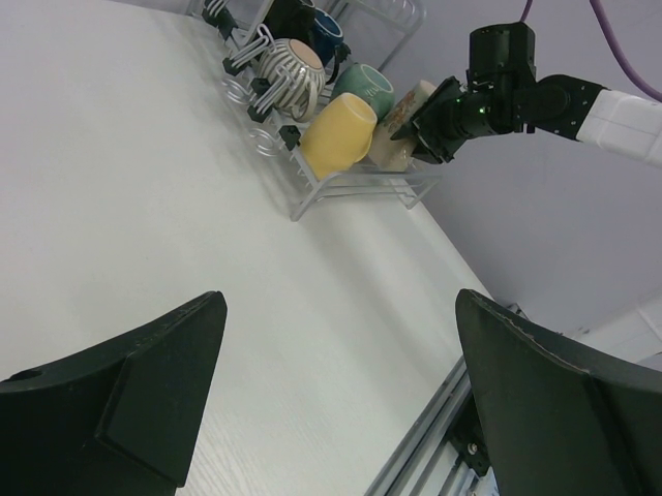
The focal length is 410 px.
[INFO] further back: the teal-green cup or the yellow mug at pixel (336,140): teal-green cup
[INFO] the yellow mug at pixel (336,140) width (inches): 4.3
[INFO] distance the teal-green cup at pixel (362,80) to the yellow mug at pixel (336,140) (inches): 8.1
